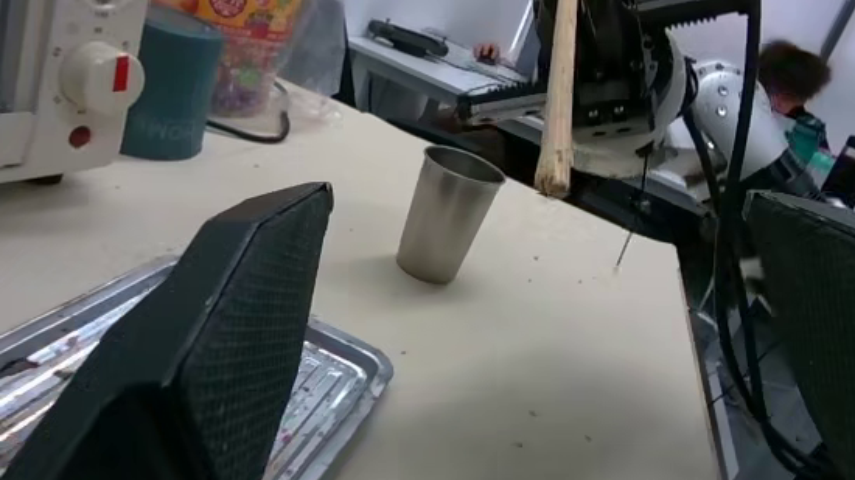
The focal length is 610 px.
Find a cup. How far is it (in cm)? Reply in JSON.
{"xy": [450, 212], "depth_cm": 42.5}
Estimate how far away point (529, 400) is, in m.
0.354
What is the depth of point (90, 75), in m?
0.318
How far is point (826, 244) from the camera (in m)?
0.079
